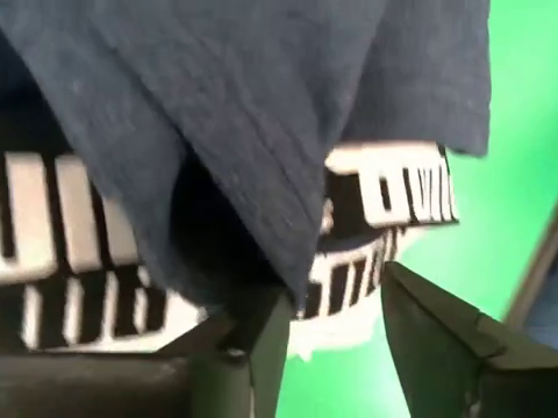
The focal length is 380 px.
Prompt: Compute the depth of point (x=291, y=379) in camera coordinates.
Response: 8.2 in

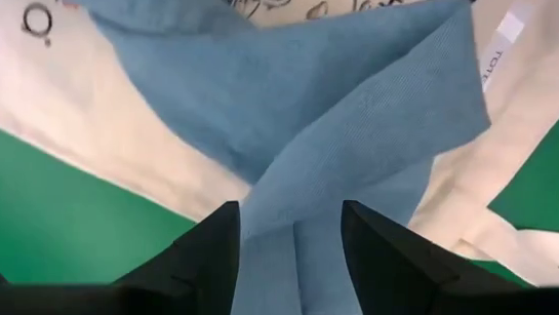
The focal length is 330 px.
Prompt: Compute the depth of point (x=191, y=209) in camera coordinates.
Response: 9.0 in

